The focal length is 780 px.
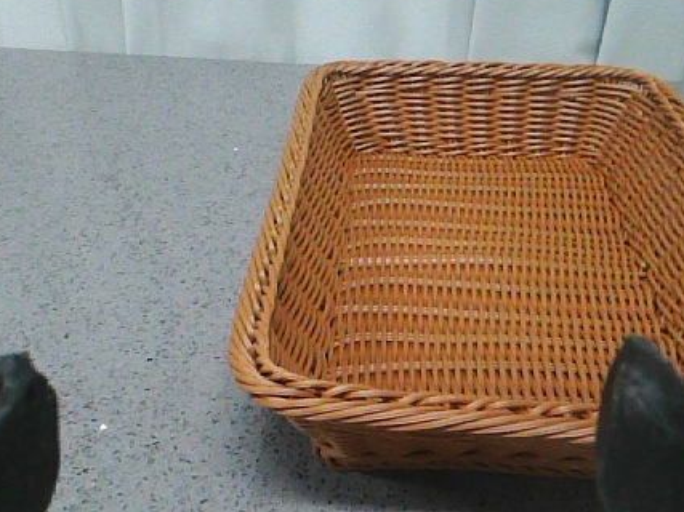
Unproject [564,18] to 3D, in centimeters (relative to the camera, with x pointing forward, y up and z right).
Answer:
(68.8, 20.8, 19.5)

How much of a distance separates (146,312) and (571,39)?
0.47 m

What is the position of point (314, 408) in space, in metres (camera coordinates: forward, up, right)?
(0.275, -0.053, -0.010)

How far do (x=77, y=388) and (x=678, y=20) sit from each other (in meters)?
0.58

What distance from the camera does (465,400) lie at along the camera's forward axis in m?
0.28

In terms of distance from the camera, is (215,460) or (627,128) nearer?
(215,460)

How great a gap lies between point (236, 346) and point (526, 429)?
0.363 feet

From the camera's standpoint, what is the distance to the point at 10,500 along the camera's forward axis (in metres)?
0.09

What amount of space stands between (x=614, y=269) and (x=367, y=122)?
20.1cm

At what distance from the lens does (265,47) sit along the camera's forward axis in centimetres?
72.8

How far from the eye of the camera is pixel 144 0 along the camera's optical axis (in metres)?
0.71

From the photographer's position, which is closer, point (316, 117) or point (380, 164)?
point (316, 117)

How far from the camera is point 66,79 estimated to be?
2.268 feet

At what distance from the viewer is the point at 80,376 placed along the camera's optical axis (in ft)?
1.25

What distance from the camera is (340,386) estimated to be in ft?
0.92

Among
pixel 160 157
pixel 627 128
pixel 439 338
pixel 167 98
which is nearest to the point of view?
pixel 439 338

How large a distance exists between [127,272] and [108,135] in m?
0.19

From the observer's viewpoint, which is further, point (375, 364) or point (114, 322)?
point (114, 322)

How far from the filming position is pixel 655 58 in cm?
69.9

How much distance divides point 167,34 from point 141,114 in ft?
0.42

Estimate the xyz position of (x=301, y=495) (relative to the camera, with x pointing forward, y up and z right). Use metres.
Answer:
(0.326, -0.099, -0.016)

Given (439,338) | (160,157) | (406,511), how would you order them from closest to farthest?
(406,511), (439,338), (160,157)

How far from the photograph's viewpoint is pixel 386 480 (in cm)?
33.2
